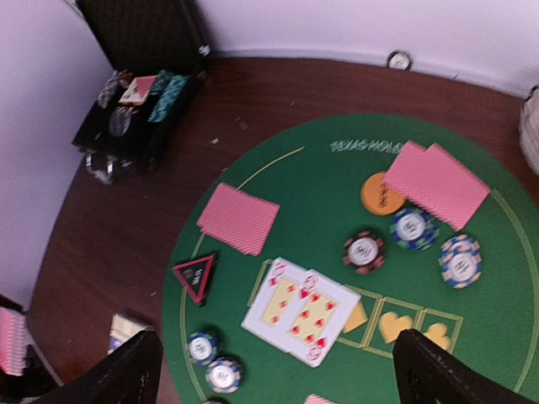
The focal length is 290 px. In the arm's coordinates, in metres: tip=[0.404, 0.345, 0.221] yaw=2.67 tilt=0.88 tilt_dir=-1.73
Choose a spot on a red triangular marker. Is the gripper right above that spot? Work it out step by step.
Red triangular marker: at (194, 273)
Spot straight below the gripper: (348, 325)
Offset right in the image ≈ -0.178 m
Offset up in the image ≈ 0.064 m
Image right, in the arm's axes = (cos(yaw), sin(yaw)) = (cos(2.67), sin(2.67)) = (-0.891, 0.454)
Image up, in the arm's axes = (-sin(yaw), cos(yaw)) = (-0.454, -0.891)
Move = offset right * image right + offset up * image up = -0.178 * (-0.891, 0.454) + 0.064 * (-0.454, -0.891) = (0.130, -0.138) m
New position = tip + move = (0.404, 0.345) + (0.130, -0.138) = (0.534, 0.207) m
Distance to move = sqrt(0.130^2 + (-0.138)^2) = 0.190 m
Lined up (within 0.02 m)? 0.190 >= 0.02, so no
